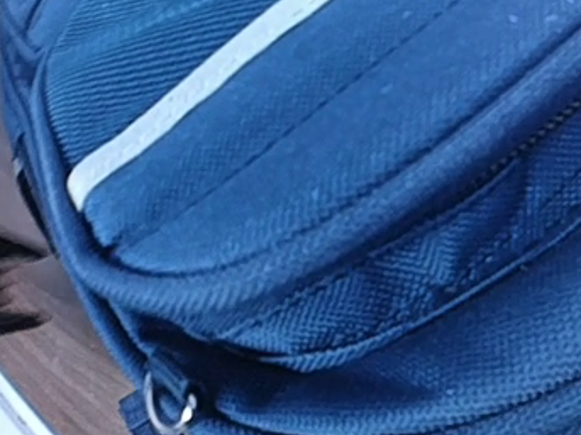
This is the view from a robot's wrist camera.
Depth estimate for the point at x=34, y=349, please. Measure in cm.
Close to 31.0 centimetres.

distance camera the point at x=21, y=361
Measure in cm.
The point at x=21, y=361 sits about 31.7 centimetres away.

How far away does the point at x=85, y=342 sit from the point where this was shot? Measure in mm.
I'd estimate 286 millimetres.

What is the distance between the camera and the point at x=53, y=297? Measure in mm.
Estimated at 306 millimetres.

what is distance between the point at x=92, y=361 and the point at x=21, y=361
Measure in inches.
Close to 2.8 inches.

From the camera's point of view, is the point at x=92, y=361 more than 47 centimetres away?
No

